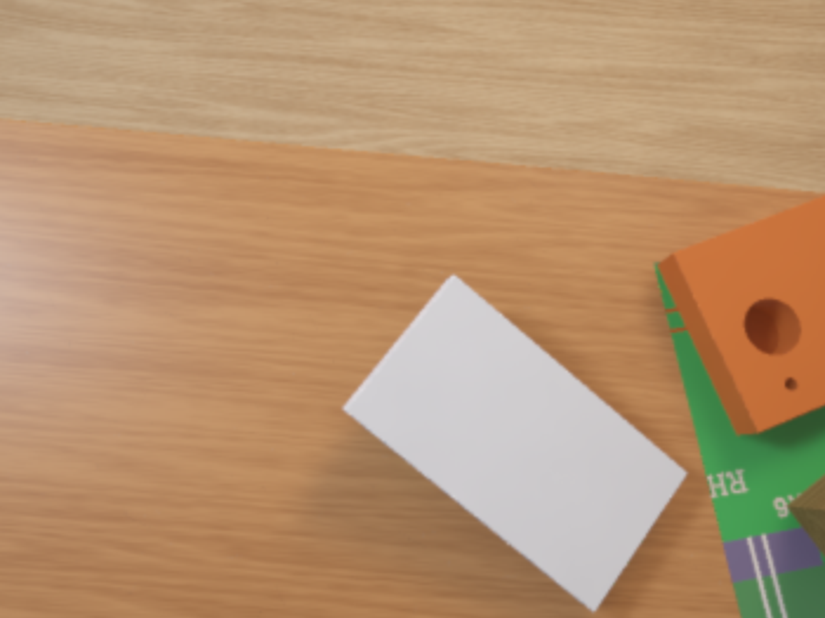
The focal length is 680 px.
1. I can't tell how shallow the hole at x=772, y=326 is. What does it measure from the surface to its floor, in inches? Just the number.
0.9
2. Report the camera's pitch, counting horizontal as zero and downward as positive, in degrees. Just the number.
77
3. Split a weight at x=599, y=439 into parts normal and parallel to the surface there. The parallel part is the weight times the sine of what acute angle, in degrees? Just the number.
11
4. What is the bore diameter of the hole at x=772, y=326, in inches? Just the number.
1.3
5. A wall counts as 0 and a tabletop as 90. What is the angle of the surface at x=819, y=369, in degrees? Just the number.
90
